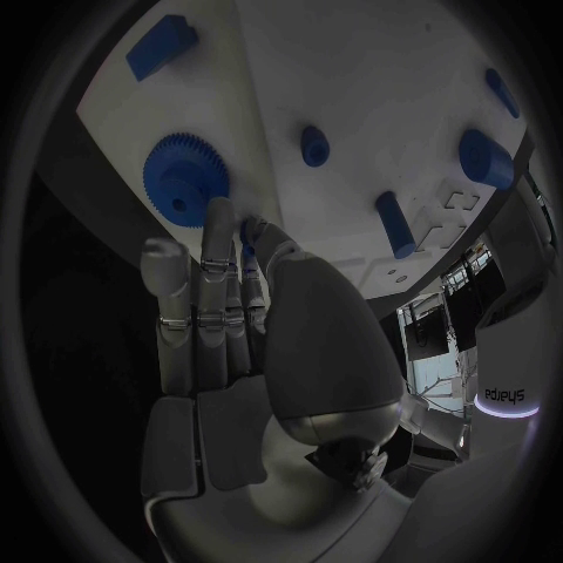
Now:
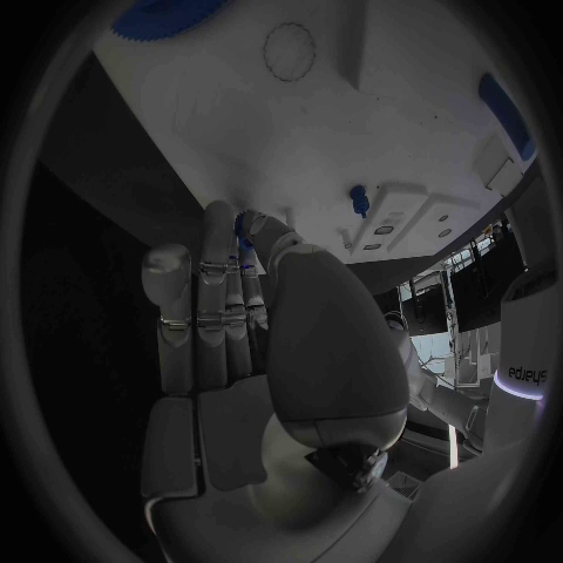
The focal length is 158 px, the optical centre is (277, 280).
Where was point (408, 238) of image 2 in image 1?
[368, 287]
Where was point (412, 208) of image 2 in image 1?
[358, 271]
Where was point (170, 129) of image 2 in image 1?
[197, 250]
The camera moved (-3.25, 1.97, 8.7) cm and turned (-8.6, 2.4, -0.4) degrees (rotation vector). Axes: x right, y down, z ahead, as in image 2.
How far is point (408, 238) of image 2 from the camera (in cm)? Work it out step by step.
Same point in image 1: (368, 287)
Lens distortion: too large to triangulate
Depth ≈ 17.3 cm
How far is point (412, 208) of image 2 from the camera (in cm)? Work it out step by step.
Same point in image 1: (358, 271)
Lens distortion: too large to triangulate
Depth ≈ 12.2 cm
